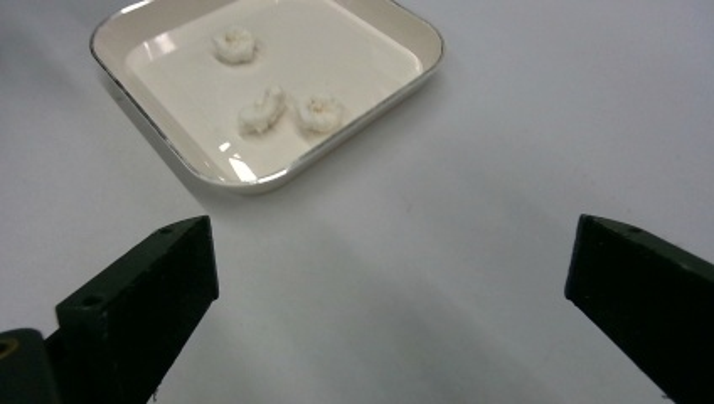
In the depth comparison of point (219,113) and point (341,367), the closer one is point (341,367).
In camera coordinates, the dish at (152,54) has a depth of 212 mm.
Point (130,152) lies at a distance from the dish at (152,54) of about 73 mm.
The camera is separated from point (603,169) by 178 mm.
The 3D distance between point (219,113) and point (448,201) comes to 122 mm.
The real-world distance between point (341,367) and point (603,169) is approximately 155 mm.
Checking point (130,152) against point (261,297), the farther from the camera turns out to be point (130,152).
From where the picture was taken, point (448,201) is about 166 mm away.
